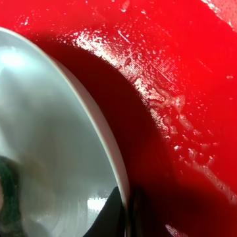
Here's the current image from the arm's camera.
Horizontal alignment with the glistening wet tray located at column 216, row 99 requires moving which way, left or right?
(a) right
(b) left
a
